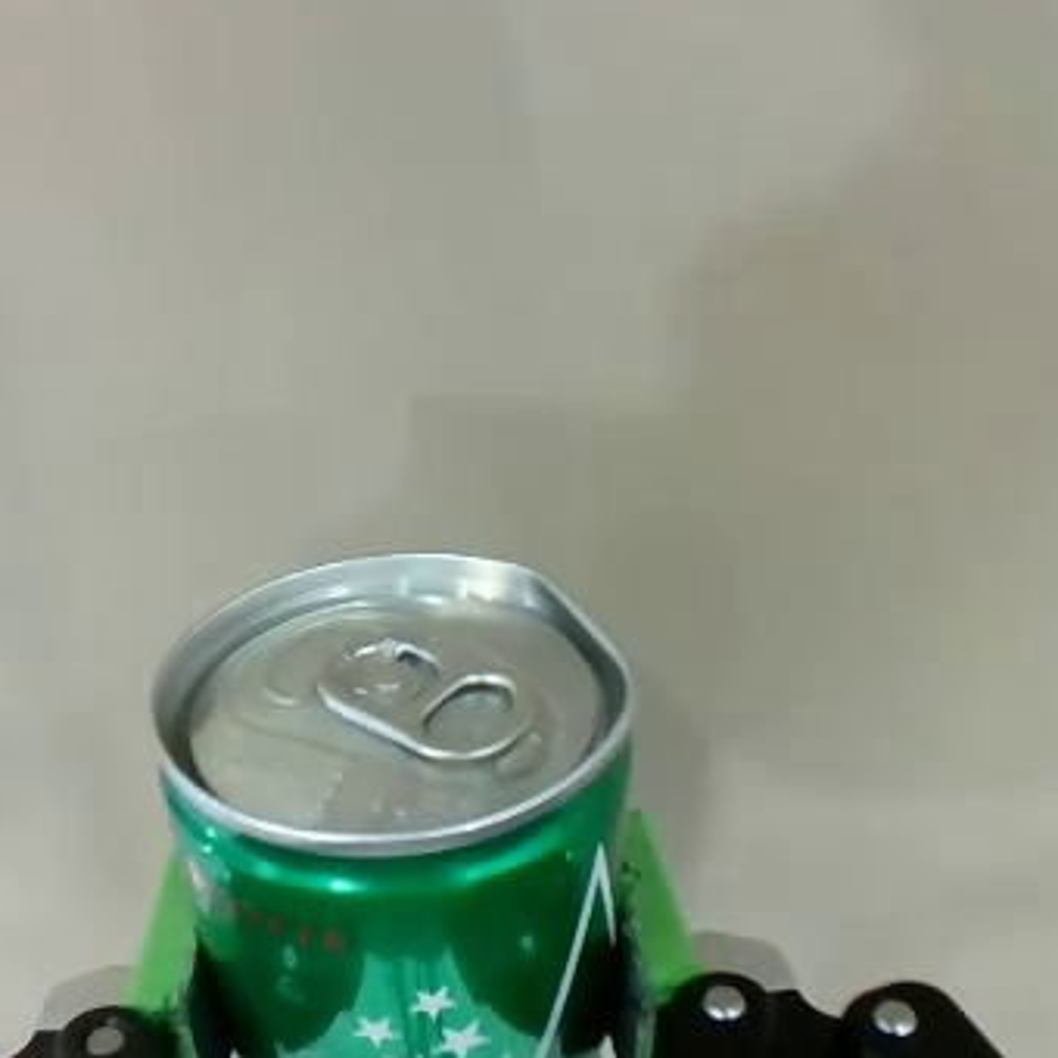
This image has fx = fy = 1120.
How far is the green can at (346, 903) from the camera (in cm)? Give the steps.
Actual span ≈ 4.5 cm
Opposite edges: (197, 903), (611, 903)
Span in pixels = 611 - 197 = 414 px
Depth = focal length * actual span / span in pixels = 1120 * 4.5 / 414 = 12.2 cm
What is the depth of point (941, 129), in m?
0.13
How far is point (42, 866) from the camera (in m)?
0.28
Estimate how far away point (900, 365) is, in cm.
14.6
